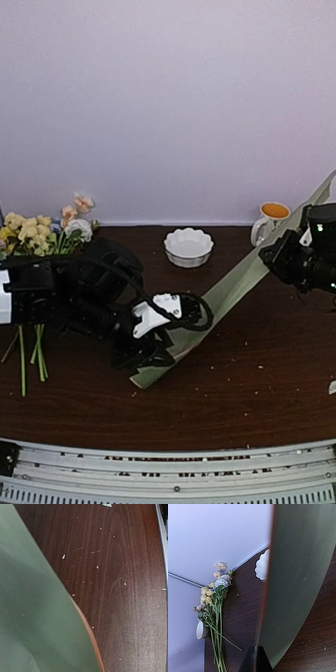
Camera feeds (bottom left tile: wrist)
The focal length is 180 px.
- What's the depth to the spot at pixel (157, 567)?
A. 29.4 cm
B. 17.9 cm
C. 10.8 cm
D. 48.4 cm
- A
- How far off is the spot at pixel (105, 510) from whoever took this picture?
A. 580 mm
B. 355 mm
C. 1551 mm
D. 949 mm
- B
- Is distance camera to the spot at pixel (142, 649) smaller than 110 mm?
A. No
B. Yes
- A
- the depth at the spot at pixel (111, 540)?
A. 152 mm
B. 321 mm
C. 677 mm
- B
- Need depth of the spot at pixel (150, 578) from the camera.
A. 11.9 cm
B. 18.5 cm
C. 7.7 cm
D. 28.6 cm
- D
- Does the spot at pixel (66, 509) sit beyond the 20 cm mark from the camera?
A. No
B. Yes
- B
